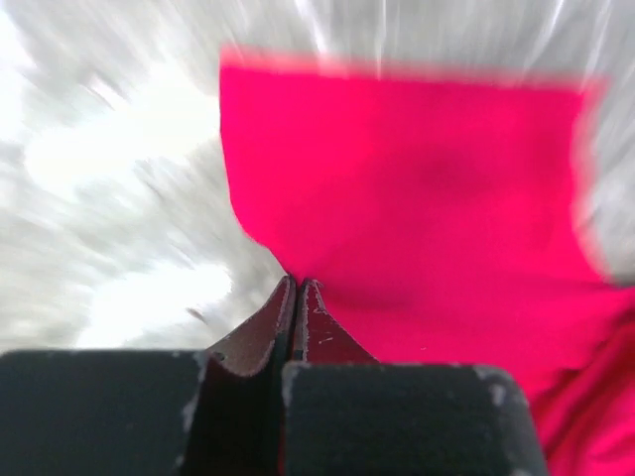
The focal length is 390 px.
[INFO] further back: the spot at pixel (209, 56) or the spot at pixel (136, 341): spot at pixel (136, 341)
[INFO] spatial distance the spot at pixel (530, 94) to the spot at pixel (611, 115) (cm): 4.4
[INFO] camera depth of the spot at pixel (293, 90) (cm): 16.2
